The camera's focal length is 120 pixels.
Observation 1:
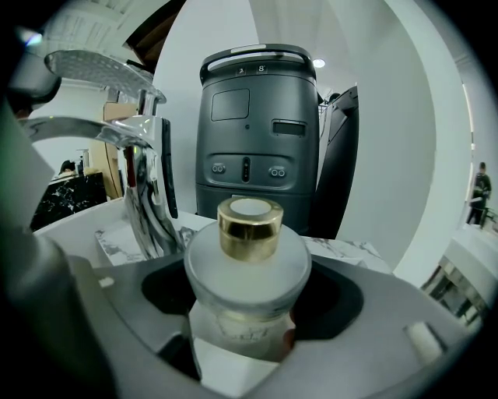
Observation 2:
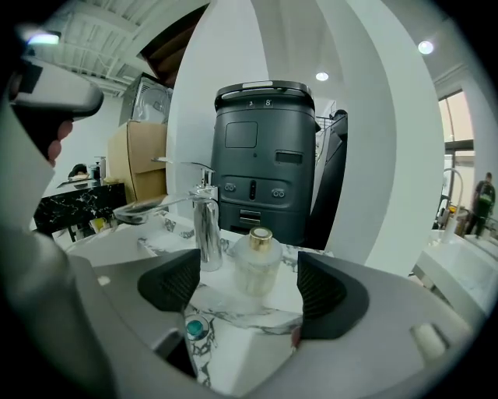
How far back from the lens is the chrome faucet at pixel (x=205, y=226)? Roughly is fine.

7 inches.

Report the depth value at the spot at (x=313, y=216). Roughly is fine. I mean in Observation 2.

32 inches.

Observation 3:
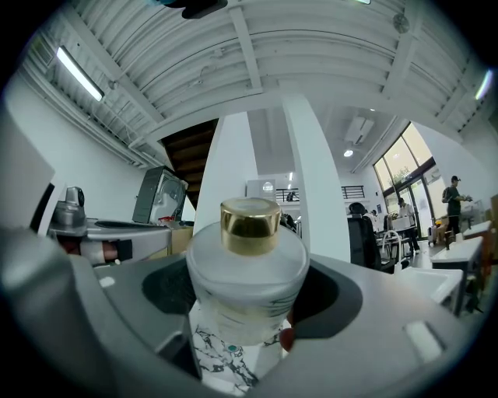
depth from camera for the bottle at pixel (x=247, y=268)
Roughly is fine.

2 inches.

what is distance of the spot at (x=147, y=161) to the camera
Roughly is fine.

89 inches.

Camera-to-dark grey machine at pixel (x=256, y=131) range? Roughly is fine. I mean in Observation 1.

15 inches.

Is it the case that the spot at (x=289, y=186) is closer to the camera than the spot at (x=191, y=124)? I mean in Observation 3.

No.

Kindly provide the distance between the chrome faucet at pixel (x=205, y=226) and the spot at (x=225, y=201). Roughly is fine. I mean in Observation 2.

16 inches.

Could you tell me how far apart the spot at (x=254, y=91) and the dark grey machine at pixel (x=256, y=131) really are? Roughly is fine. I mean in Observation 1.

6 inches.

